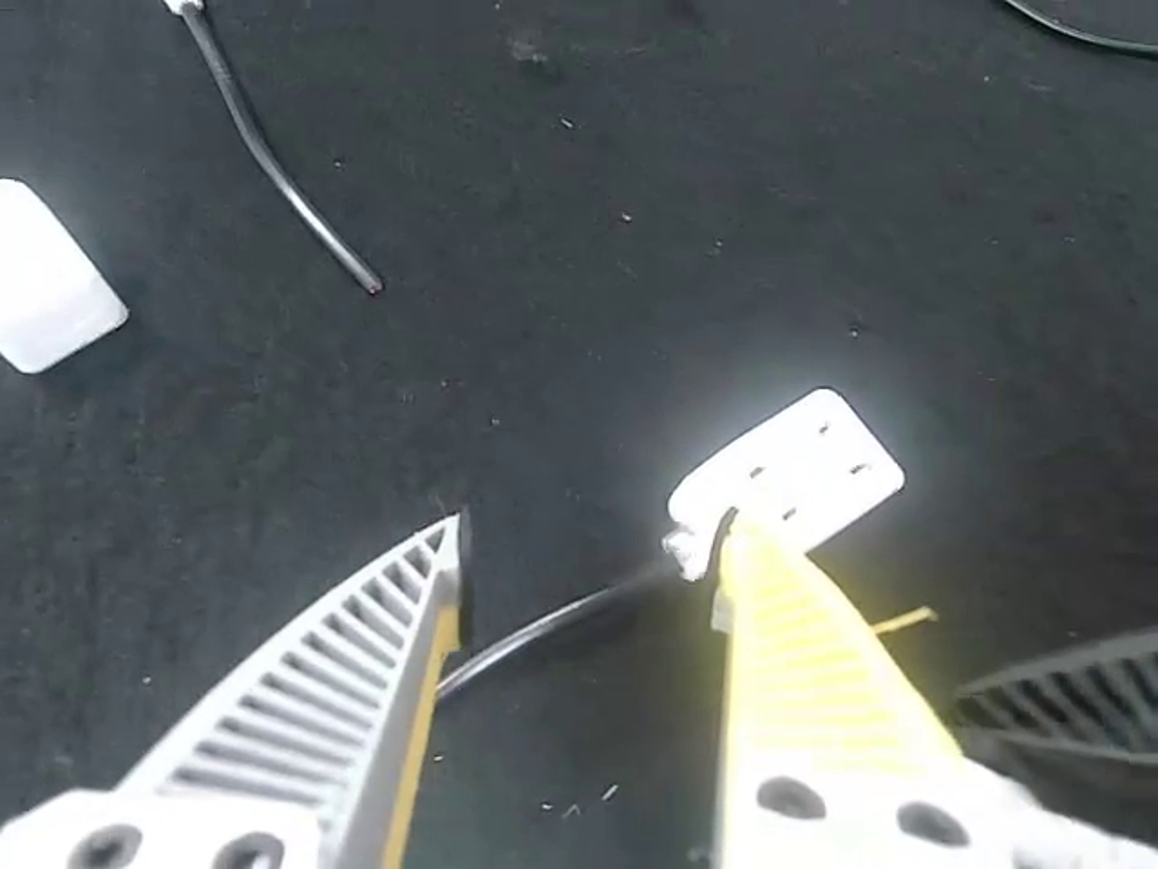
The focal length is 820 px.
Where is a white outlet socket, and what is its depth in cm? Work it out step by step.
Position in the image: (789, 475)
Edge pixels: (736, 438), (811, 549)
Size in the image = √((811 − 736)² + (549 − 438)²) = 134 px
Actual size ≈ 3.0 cm
Depth = focal length × actual size ÷ size in the image = 820 × 3.0 ÷ 134 = 18.4 cm
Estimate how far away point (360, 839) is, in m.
0.08
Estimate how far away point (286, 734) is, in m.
0.09
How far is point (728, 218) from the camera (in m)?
0.25
